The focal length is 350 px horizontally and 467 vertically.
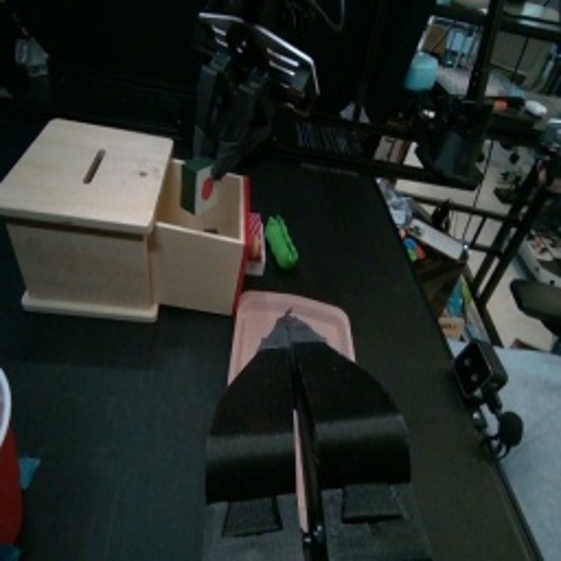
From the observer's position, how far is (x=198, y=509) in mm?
322
